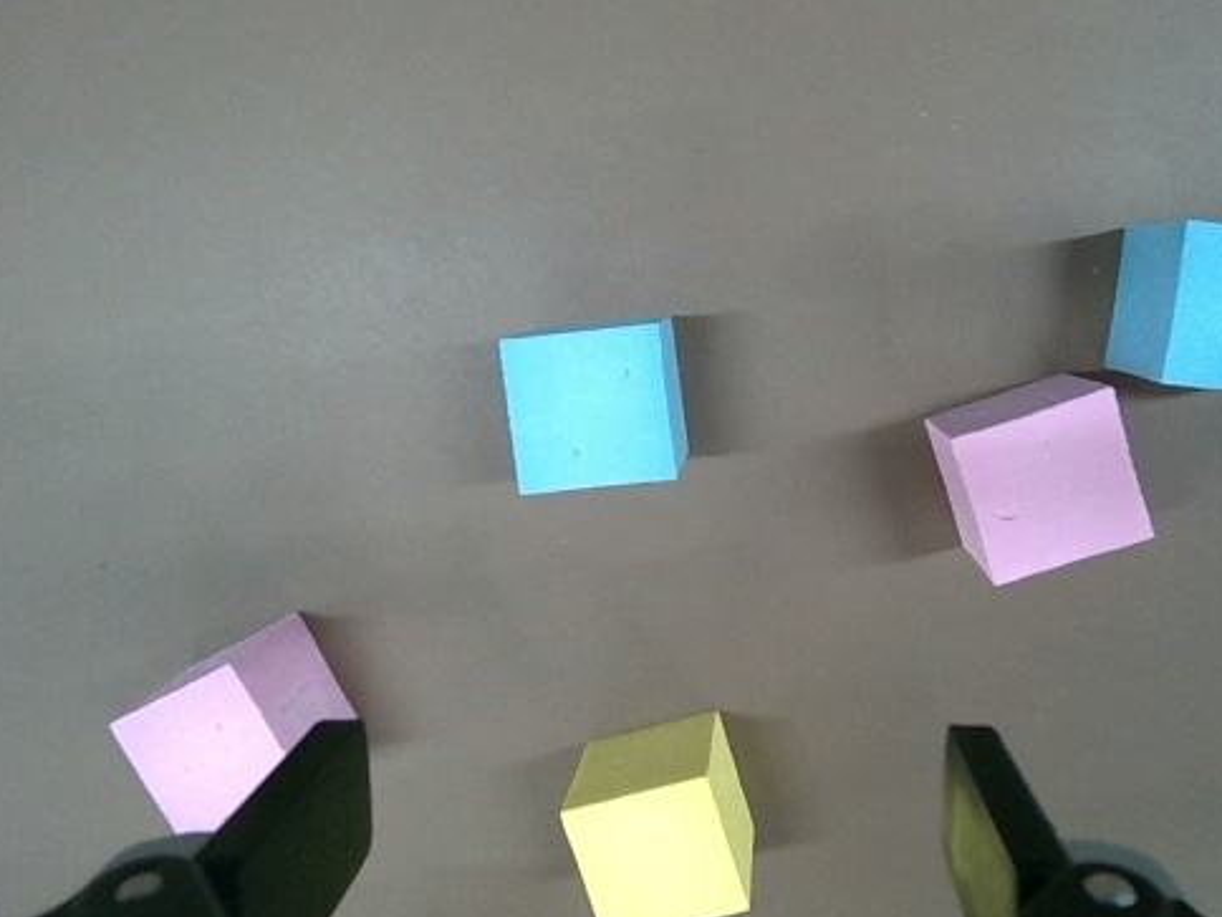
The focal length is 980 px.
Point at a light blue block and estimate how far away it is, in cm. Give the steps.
Location: (594, 397)
Endpoints: (585, 331), (604, 486)
Span in the image = √((604 − 585)² + (486 − 331)²) = 156 px
Real span ≈ 5.9 cm
Depth = focal length × real span / span in the image = 980 × 5.9 / 156 = 37.1 cm
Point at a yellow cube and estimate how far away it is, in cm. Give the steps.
Location: (655, 809)
Endpoints: (575, 849), (746, 806)
Span in the image = √((746 − 575)² + (849 − 806)²) = 176 px
Real span ≈ 7.6 cm
Depth = focal length × real span / span in the image = 980 × 7.6 / 176 = 42.3 cm
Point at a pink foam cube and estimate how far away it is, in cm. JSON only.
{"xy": [218, 728], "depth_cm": 39.1}
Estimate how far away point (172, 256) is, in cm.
42.3
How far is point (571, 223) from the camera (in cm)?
41.4
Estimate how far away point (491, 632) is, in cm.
44.2
